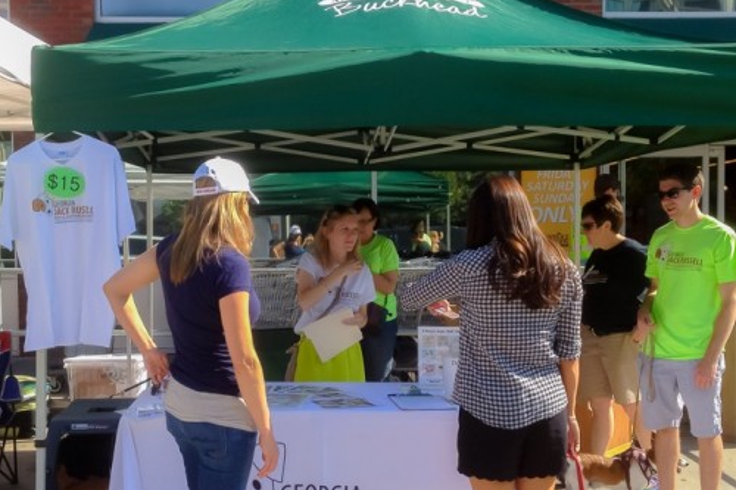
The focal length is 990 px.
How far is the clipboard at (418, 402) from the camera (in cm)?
455.1
